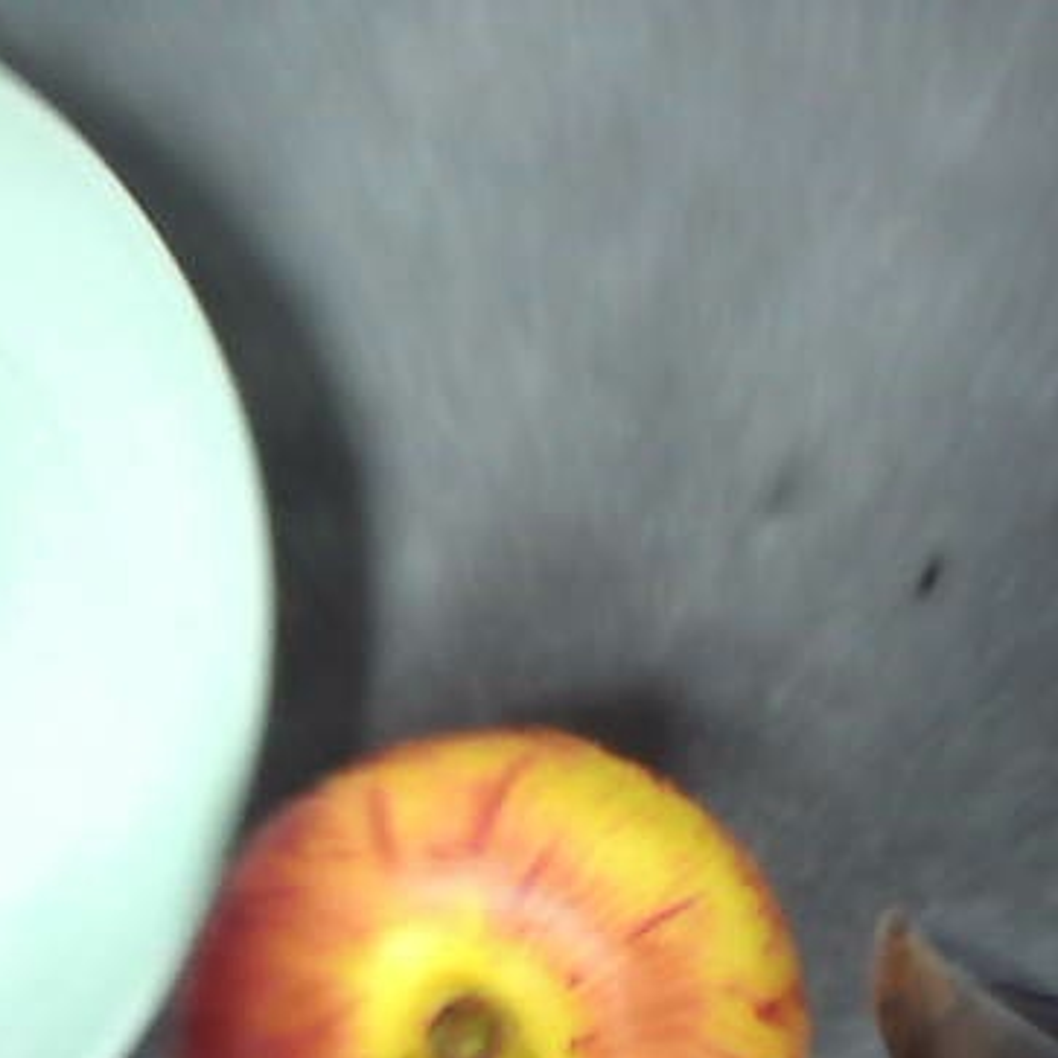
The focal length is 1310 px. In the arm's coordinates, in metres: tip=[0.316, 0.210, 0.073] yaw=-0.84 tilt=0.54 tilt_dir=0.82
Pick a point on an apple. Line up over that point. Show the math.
Apple: at (496, 1033)
Going straight down, the gripper lands at: (429, 949)
Gap right in the picture ≈ 0.007 m
Gap up in the picture ≈ -0.007 m
Picture right, in the arm's axes = (cos(yaw), sin(yaw)) = (cos(-0.84), sin(-0.84)) = (0.667, -0.745)
Picture up, in the arm's axes = (-sin(yaw), cos(yaw)) = (0.745, 0.667)
Move = gap right · picture right + gap up · picture up = 0.007 · (0.667, -0.745) + (-0.007) · (0.745, 0.667) = (-0.001, -0.010) m
New position = tip + move = (0.316, 0.210) + (-0.001, -0.010) = (0.315, 0.200) m
Length of the move = √((-0.001)² + (-0.010)²) = 0.010 m
Lined up already (within 0.02 m)? 0.010 < 0.02, so yes
